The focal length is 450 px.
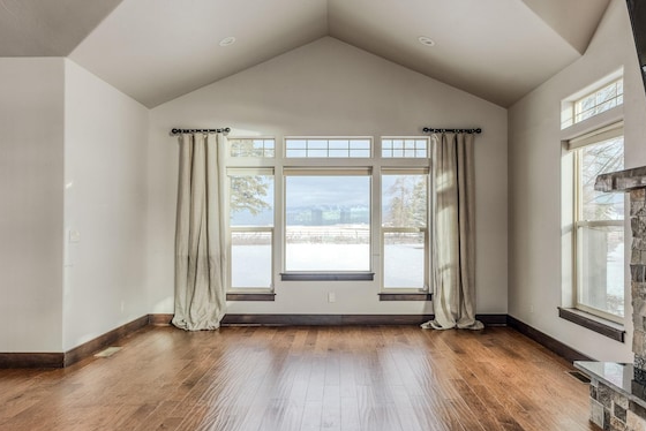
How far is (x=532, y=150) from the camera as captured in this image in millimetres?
4724

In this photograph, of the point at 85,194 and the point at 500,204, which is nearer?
the point at 85,194

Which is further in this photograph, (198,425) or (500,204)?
(500,204)

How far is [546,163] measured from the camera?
173 inches

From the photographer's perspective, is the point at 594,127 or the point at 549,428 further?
the point at 594,127

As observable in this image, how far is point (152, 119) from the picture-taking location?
5589 millimetres

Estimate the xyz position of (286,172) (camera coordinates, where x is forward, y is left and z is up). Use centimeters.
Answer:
(558, 45, 54)

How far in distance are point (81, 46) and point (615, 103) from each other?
4388mm

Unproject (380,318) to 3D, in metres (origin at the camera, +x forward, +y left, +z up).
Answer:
(5.41, -0.69, -1.25)

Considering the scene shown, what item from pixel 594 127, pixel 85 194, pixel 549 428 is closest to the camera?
pixel 549 428

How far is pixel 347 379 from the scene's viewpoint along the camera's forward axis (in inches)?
139

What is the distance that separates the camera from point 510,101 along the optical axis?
516cm

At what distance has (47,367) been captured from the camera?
3.92 m

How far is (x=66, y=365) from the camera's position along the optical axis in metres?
3.95

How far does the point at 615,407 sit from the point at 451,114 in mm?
3744

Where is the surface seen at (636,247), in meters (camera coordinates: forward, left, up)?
(2.79, -2.00, -0.20)

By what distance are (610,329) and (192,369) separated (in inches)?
132

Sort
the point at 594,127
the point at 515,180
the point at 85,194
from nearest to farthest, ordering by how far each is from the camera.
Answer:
the point at 594,127 < the point at 85,194 < the point at 515,180

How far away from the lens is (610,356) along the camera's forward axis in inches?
131

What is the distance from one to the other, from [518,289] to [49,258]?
15.6 feet

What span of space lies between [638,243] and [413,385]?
6.00ft

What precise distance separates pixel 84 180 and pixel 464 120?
421 centimetres

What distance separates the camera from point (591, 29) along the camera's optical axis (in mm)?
3473
